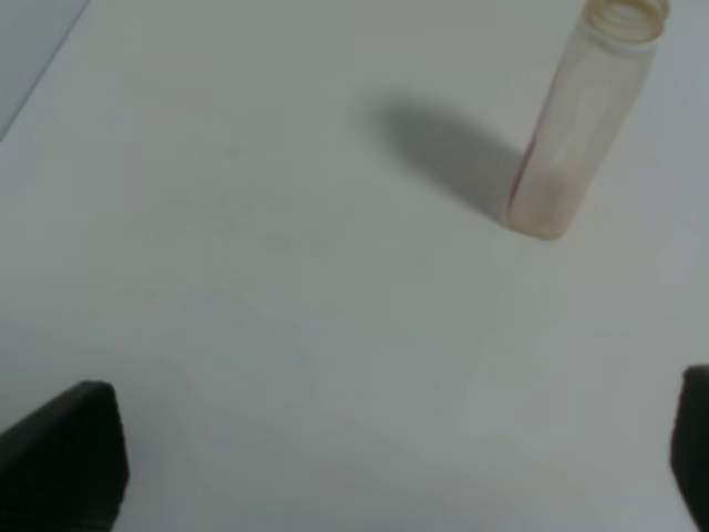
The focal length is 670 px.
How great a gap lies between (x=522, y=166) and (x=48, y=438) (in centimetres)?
36.2

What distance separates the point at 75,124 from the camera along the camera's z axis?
472 mm

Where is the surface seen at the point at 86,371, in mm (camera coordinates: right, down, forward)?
(-150, 56, 370)

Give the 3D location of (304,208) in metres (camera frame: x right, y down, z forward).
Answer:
(-0.038, -0.041, 0.445)

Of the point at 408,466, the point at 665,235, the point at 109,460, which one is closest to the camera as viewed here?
the point at 109,460

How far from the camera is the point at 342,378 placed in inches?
14.99

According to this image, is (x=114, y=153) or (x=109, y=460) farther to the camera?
(x=114, y=153)

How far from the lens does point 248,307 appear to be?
40.2cm

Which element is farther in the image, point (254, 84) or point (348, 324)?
point (254, 84)

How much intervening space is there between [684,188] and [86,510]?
0.465 metres

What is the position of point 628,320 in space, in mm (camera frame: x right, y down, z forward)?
(164, 31, 413)

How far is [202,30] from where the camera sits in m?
0.532

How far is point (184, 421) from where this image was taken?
35.9cm

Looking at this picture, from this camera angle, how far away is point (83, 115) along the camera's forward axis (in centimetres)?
47.7

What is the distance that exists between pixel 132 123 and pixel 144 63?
61mm

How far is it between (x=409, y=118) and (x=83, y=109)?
232 mm

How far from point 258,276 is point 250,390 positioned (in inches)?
2.98

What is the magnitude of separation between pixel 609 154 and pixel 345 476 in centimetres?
30.1

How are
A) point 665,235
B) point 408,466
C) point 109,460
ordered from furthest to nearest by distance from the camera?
1. point 665,235
2. point 408,466
3. point 109,460

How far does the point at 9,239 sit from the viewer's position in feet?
1.366

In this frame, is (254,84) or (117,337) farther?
(254,84)

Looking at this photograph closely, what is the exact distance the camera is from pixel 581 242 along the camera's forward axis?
0.444 meters

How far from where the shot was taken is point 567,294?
16.60 inches
